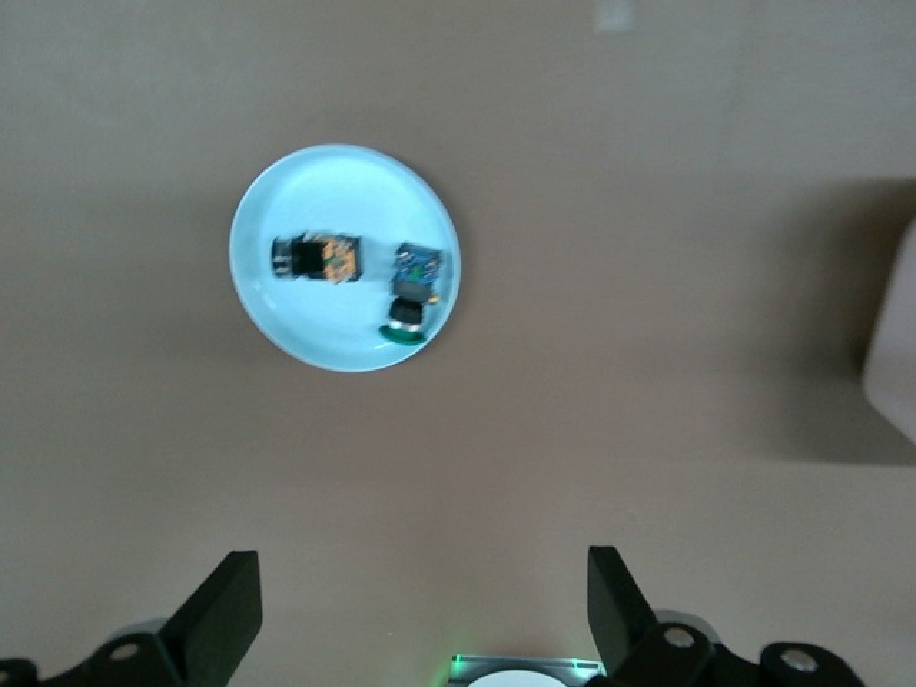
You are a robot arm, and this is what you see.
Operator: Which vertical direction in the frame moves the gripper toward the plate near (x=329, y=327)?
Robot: up
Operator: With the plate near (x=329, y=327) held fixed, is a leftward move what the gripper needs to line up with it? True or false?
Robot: True
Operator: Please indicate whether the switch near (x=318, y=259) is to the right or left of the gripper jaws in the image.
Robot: left
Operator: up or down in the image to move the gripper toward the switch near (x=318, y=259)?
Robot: up
